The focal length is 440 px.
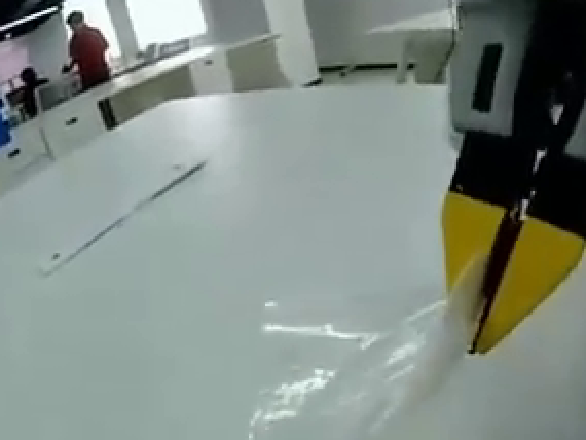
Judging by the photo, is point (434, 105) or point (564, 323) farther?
point (434, 105)

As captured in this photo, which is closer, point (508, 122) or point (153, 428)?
point (508, 122)

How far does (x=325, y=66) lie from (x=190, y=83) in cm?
221.1

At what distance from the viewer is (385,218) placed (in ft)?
1.31

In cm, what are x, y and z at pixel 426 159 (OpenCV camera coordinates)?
(16.0, -7.6, 50.7)

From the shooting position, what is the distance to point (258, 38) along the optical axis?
392.6cm

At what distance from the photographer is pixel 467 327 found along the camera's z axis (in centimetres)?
12.9

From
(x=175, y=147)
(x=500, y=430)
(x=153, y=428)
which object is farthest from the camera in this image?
(x=175, y=147)

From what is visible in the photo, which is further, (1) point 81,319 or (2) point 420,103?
(2) point 420,103

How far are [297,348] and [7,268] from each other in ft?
1.48

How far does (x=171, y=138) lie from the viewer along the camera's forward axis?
0.84 m

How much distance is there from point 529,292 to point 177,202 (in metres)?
0.48

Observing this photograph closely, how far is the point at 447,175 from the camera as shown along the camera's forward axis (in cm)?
45.9

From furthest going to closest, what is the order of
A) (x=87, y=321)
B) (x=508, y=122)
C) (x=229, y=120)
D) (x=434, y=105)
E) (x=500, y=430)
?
(x=229, y=120), (x=434, y=105), (x=87, y=321), (x=500, y=430), (x=508, y=122)

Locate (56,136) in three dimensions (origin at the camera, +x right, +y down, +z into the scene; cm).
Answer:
(-135.5, -52.9, 223.7)

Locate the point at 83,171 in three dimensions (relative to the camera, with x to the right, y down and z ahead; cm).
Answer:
(-42.5, -11.1, 81.6)

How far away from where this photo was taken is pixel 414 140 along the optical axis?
0.57 metres

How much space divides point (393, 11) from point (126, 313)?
4871 millimetres

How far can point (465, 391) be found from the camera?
0.22 metres

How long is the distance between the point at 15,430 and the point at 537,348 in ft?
1.21

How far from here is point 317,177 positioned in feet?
1.67

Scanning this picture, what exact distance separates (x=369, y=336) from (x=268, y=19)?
4308 mm

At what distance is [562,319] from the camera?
0.805 feet
